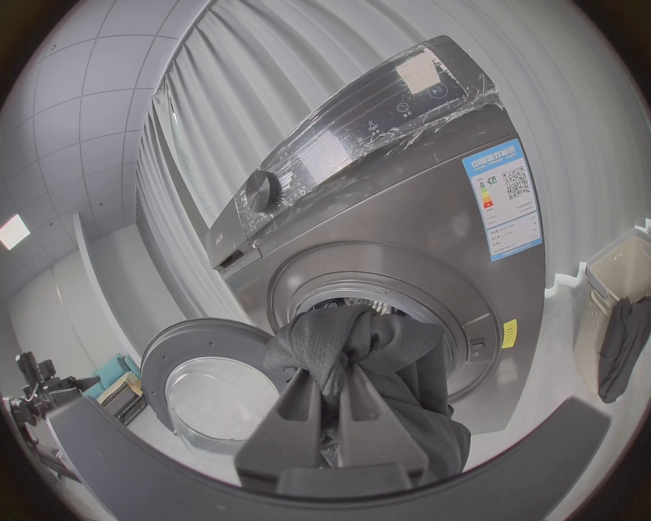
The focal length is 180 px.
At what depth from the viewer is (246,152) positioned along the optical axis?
0.848 m

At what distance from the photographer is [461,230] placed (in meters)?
0.151

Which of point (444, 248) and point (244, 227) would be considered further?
point (244, 227)

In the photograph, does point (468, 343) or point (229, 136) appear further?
point (229, 136)

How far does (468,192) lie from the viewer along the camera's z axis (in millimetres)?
133

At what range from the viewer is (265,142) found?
77.8 centimetres

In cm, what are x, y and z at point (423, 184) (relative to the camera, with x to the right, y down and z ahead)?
(9.5, -7.4, 15.1)

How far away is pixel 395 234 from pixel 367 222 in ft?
0.112

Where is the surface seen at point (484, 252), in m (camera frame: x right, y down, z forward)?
(0.167, -0.007, 0.147)

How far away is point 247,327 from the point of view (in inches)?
14.45

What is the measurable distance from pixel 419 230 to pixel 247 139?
3.445ft

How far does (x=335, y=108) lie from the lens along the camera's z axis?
155 millimetres

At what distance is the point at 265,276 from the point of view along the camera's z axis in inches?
12.84

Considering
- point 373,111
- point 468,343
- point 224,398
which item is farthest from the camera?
point 224,398

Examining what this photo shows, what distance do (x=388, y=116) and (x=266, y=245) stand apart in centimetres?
24.6

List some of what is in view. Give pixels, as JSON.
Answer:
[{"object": "laundry basket", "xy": [614, 272]}]

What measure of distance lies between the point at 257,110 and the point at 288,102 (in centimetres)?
21.1

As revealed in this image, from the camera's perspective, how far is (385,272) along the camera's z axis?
8.70 inches
